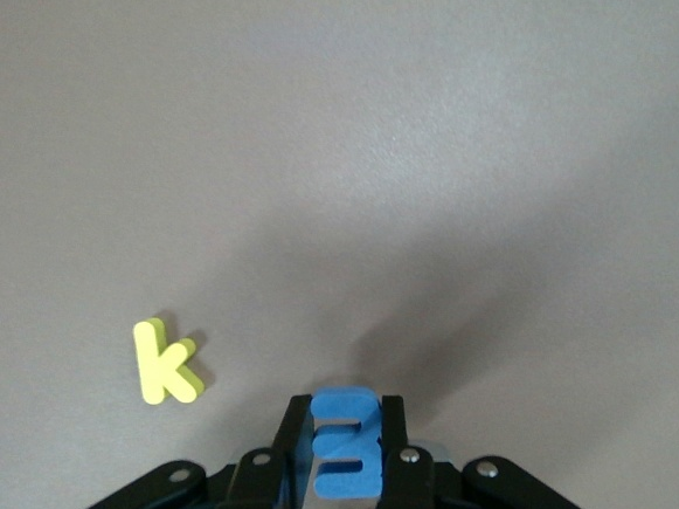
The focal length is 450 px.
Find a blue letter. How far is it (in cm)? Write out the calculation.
Pixel: (346, 441)
Opposite edges: (345, 388), (349, 499)
Apparent size = sqrt((349 - 345)^2 + (499 - 388)^2) = 111 px
True size: about 3.5 cm
Depth = focal length * true size / apparent size = 450 * 3.5 / 111 = 14.2 cm
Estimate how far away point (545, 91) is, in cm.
16.2
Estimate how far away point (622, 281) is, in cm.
16.7
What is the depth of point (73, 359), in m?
0.182
